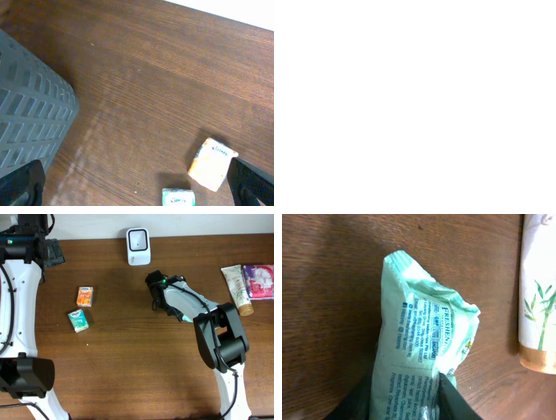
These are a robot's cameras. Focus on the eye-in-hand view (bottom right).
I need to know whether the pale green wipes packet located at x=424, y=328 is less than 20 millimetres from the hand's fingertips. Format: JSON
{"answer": false}
